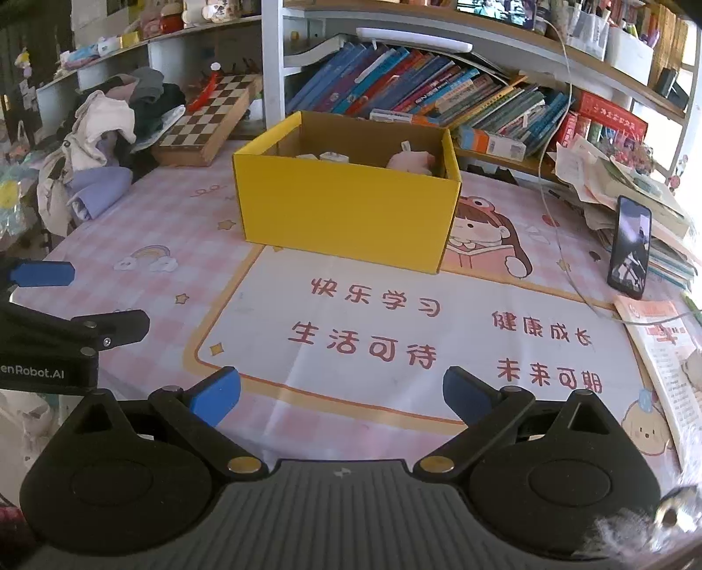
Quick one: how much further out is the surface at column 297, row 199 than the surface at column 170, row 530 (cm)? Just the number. 30.3
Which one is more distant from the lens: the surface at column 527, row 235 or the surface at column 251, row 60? surface at column 251, row 60
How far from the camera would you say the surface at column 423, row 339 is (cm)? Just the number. 30.0
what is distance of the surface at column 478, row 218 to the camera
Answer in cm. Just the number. 47.1
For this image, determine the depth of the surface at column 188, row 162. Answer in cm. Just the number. 56.6
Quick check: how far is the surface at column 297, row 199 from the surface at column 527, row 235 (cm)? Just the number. 35.6
